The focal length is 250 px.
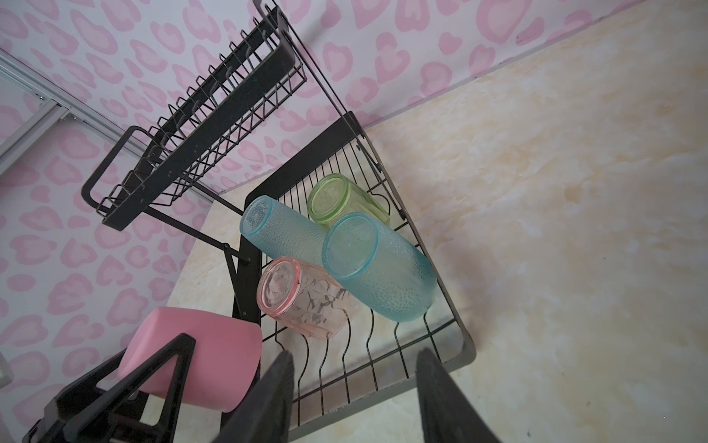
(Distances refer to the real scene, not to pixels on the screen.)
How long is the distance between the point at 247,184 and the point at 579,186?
2.366 ft

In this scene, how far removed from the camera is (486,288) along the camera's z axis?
0.867 feet

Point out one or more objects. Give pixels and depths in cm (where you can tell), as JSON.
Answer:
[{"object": "opaque pink cup", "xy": [215, 357], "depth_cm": 23.3}, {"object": "black wire dish rack", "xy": [215, 127]}]

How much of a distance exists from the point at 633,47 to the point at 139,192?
579 mm

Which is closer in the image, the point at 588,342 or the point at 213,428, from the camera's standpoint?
the point at 588,342

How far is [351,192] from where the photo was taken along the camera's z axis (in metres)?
0.284

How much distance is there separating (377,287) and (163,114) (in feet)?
2.359

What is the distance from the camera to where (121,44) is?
0.495 meters

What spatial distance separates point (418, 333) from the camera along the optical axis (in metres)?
0.260

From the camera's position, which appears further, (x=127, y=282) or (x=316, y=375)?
(x=127, y=282)

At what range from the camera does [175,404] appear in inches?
7.77

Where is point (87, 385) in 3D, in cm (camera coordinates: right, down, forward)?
(-23.0, 13.2, 21.5)

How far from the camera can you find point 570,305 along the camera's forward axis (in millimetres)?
221

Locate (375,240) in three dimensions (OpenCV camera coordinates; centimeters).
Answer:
(2.0, 1.4, 19.7)

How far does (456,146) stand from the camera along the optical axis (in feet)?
1.224

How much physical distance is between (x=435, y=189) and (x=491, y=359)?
0.205m

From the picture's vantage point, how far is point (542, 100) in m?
0.329

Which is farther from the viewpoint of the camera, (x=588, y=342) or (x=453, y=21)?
(x=453, y=21)
